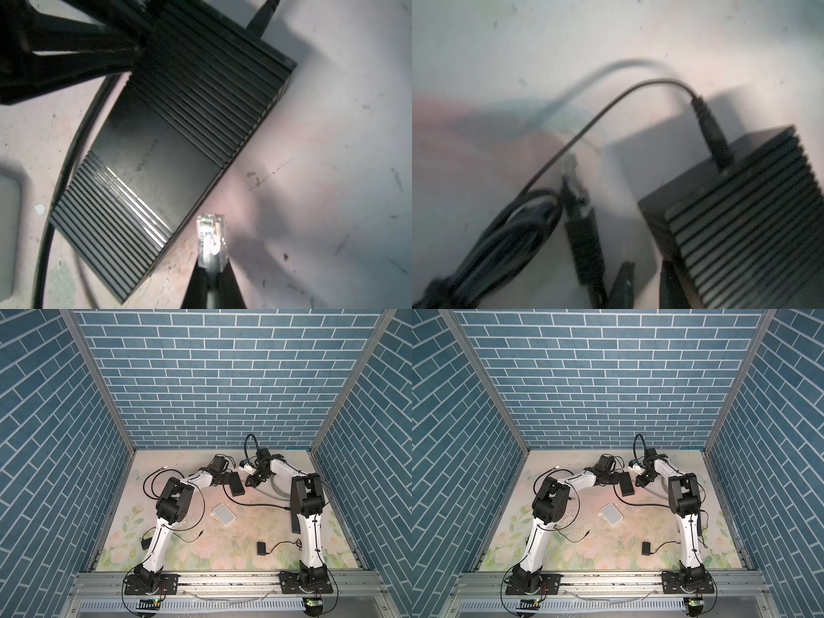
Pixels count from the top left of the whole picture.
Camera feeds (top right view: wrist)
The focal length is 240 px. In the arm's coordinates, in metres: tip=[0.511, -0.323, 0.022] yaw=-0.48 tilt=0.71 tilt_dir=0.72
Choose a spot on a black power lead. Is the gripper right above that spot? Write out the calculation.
Black power lead: pixel (712, 135)
Where the gripper would land: (636, 266)
Offset right in the picture ≈ 0.026 m
Offset up in the picture ≈ 0.049 m
Picture right, in the arm's axes = (cos(yaw), sin(yaw)) = (cos(-0.48), sin(-0.48)) = (0.887, -0.462)
Picture up, in the arm's axes = (-sin(yaw), cos(yaw)) = (0.462, 0.887)
Move = offset right · picture right + offset up · picture up = 0.026 · (0.887, -0.462) + 0.049 · (0.462, 0.887) = (0.046, 0.031) m
Target = tip + move = (0.511, -0.323) + (0.046, 0.031) = (0.557, -0.292) m
Length of the move = √(0.046² + 0.031²) = 0.055 m
Lined up (within 0.02 m)? 0.055 ≥ 0.02, so no
